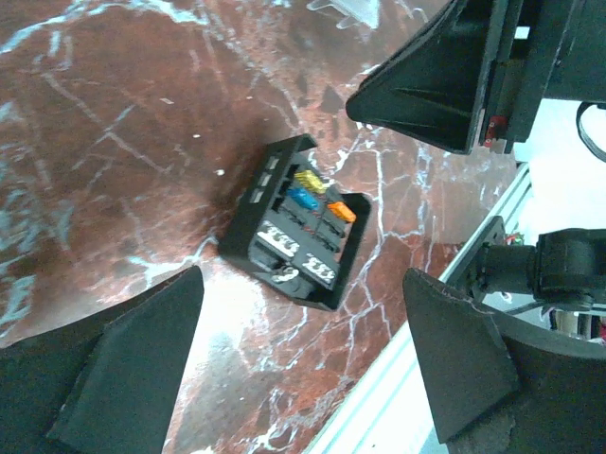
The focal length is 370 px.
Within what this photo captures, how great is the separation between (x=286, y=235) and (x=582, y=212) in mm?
698

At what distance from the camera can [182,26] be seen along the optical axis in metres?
0.204

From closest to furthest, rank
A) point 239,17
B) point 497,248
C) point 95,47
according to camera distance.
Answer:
point 95,47, point 239,17, point 497,248

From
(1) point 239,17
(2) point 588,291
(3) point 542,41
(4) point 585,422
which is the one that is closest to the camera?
(4) point 585,422

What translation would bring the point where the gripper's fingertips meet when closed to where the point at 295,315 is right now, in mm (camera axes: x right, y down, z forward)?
(1, 44, 112)

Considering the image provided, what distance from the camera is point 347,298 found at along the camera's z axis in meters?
0.302

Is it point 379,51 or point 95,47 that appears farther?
point 379,51

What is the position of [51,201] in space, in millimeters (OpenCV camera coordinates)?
(-110, -11, 160)

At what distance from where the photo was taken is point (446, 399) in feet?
0.348

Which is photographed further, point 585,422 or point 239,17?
point 239,17

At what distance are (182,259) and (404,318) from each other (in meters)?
0.244

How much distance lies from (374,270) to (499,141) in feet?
0.566

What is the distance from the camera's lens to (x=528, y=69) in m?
0.153

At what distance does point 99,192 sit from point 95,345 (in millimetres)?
119

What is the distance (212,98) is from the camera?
21.7cm

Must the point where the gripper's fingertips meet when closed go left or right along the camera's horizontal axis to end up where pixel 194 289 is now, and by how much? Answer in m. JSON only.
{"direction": "left", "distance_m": 0.035}

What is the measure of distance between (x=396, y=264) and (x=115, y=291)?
25.3 cm

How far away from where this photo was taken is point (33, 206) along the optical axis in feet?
0.509

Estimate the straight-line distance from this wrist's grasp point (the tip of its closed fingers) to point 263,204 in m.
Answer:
0.068

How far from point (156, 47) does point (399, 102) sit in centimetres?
13.3

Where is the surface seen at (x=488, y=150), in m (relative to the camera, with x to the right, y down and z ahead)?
(0.267, -0.112, 0.534)

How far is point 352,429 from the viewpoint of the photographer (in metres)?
0.304

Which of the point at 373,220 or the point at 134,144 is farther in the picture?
the point at 373,220

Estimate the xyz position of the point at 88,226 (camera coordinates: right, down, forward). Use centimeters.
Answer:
(-10.0, -0.1, 17.0)

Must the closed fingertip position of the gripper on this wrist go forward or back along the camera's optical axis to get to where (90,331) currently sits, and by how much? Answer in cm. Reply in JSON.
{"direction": "back", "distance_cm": 6.6}

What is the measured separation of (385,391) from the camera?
33.7 cm

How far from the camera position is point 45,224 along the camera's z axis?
6.24 inches
